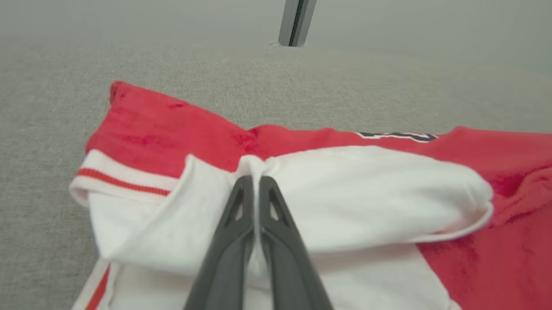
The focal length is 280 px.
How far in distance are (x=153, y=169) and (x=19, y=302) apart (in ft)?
0.240

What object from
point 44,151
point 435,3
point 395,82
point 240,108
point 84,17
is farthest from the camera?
point 435,3

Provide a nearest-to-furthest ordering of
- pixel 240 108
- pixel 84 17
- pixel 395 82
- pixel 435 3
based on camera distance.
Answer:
pixel 240 108
pixel 395 82
pixel 84 17
pixel 435 3

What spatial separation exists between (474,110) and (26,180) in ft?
1.206

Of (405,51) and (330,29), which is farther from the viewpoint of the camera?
(405,51)

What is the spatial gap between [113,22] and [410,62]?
576 millimetres

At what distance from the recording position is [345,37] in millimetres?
700

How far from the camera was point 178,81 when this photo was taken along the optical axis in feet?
0.752

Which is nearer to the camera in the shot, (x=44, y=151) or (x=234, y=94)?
(x=44, y=151)

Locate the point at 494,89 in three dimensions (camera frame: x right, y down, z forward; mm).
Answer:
(275, -82, 351)

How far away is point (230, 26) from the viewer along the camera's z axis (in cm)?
62.4

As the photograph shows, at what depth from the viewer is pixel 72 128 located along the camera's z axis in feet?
0.548

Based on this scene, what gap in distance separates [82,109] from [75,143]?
38mm

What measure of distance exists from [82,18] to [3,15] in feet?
0.498

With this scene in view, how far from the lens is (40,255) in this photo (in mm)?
110

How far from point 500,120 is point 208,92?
286 millimetres

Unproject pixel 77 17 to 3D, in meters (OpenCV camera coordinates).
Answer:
(-0.407, -0.283, 0.540)

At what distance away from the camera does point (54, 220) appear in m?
0.122

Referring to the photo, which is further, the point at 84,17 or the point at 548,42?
the point at 548,42

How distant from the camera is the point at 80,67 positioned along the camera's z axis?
22.5 cm

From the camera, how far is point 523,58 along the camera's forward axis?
0.845 metres

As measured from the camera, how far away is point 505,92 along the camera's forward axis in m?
0.354

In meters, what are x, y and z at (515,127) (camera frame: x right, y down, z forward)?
(0.238, -0.027, 0.276)
